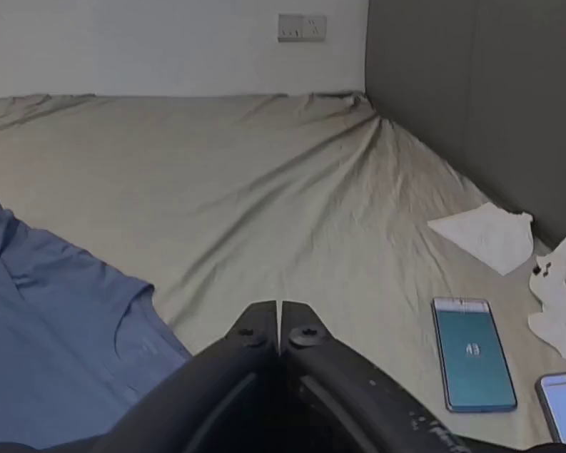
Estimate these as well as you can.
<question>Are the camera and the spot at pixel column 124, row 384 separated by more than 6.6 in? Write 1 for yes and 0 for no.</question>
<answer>1</answer>
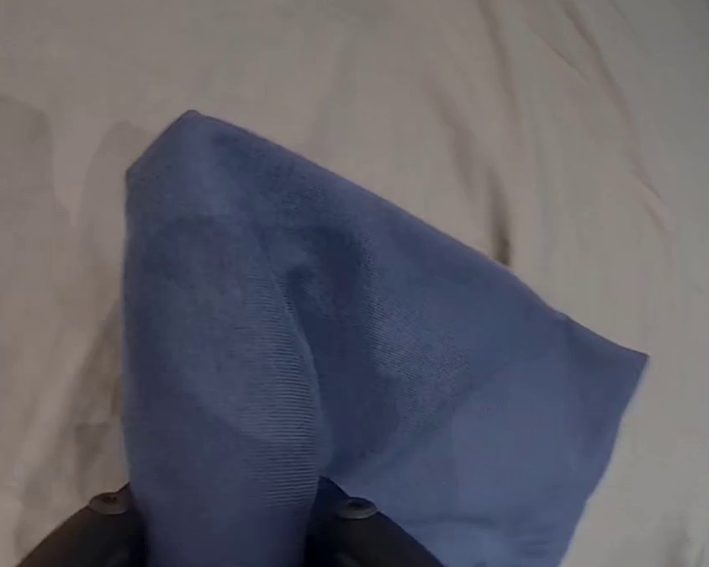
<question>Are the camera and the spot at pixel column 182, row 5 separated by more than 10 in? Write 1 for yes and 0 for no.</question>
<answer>0</answer>
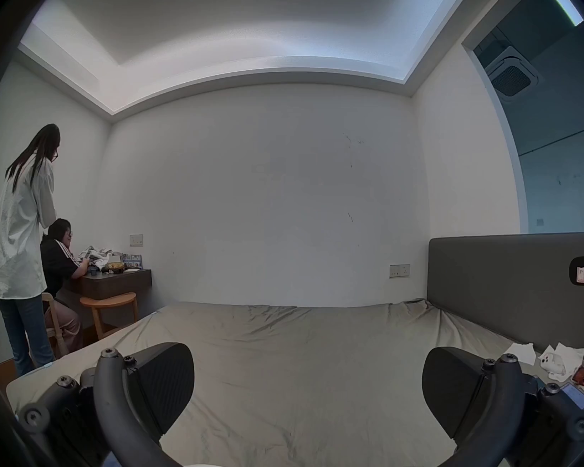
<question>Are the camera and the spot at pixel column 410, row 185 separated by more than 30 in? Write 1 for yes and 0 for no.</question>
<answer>1</answer>
